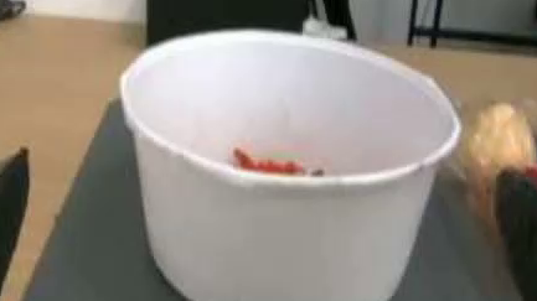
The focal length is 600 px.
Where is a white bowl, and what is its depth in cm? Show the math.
Location: (277, 253)
Edges: (126, 117), (417, 232)
Size in the image = √((417 − 126)² + (232 − 117)²) = 313 px
Actual size ≈ 18.8 cm
Distance from the camera = focal length × actual size ÷ size in the image = 600 × 18.8 ÷ 313 = 36.0 cm
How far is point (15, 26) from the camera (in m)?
0.833
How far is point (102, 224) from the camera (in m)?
0.466
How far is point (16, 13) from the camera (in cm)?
86.2
